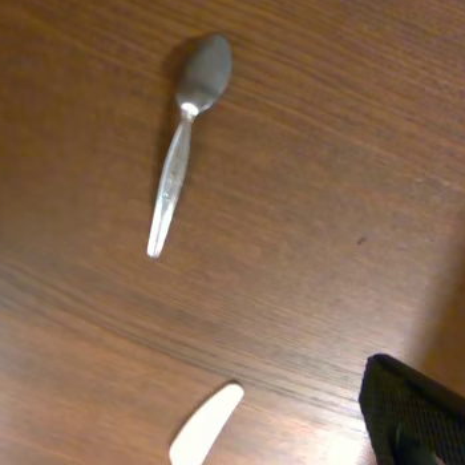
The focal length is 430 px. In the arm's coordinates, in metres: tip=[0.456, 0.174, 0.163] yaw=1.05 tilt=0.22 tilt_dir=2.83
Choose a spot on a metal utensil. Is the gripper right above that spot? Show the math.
Metal utensil: at (191, 444)
Spot straight below the gripper: (183, 215)
Error right in the picture ≈ 0.008 m
Error up in the picture ≈ -0.167 m
Picture right, in the arm's axes = (cos(yaw), sin(yaw)) = (cos(1.05), sin(1.05)) = (0.498, 0.867)
Picture up, in the arm's axes = (-sin(yaw), cos(yaw)) = (-0.867, 0.498)
Move = error right × picture right + error up × picture up = 0.008 × (0.498, 0.867) + (-0.167) × (-0.867, 0.498) = (0.149, -0.076) m
Target = tip + move = (0.456, 0.174) + (0.149, -0.076) = (0.605, 0.098) m
Distance to move = √(0.149² + (-0.076)²) = 0.167 m
Lined up (within 0.02 m)? 0.167 ≥ 0.02, so no
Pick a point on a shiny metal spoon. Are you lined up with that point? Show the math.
Shiny metal spoon: at (203, 81)
Spot straight below the gripper: (183, 215)
Error right in the picture ≈ 0.010 m
Error up in the picture ≈ 0.076 m
Picture right, in the arm's axes = (cos(yaw), sin(yaw)) = (cos(1.05), sin(1.05)) = (0.498, 0.867)
Picture up, in the arm's axes = (-sin(yaw), cos(yaw)) = (-0.867, 0.498)
Move = error right × picture right + error up × picture up = 0.010 × (0.498, 0.867) + 0.076 × (-0.867, 0.498) = (-0.061, 0.047) m
Target = tip + move = (0.456, 0.174) + (-0.061, 0.047) = (0.395, 0.221) m
Distance to move = √((-0.061)² + 0.047²) = 0.077 m
Lined up (within 0.02 m)? 0.077 ≥ 0.02, so no
